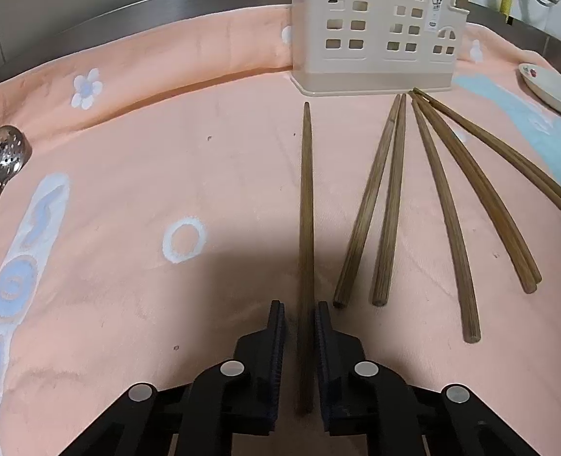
how far apart the point at (x=509, y=186) and the lone chopstick at (x=305, y=232)
A rough figure will do. Answer in a sentence. The lone chopstick at (x=305, y=232) lies at a distance from the point at (x=509, y=186) of about 7 in.
how far apart the point at (x=76, y=240) and the point at (x=474, y=49)
A rough figure will do. Answer in a sentence. The point at (x=474, y=49) lies at a distance from the point at (x=76, y=240) of about 23 in.
how far apart the point at (x=229, y=353) and the point at (x=91, y=201)
A rough figure will do. Answer in a sentence. The point at (x=91, y=201) lies at a distance from the point at (x=229, y=353) of about 6 in.
how far apart the point at (x=134, y=191) and the point at (x=349, y=329)
A rough figure will do. Answer in a sentence. The point at (x=349, y=329) lies at a distance from the point at (x=134, y=191) of about 6 in.
Is it the point at (x=349, y=329) or the lone chopstick at (x=305, y=232) that's farther from the camera? Answer in a sentence. Of the point at (x=349, y=329) and the lone chopstick at (x=305, y=232), the one farther from the camera is the lone chopstick at (x=305, y=232).
Does the point at (x=229, y=353) lie farther from the camera than the point at (x=76, y=240)? Nope.
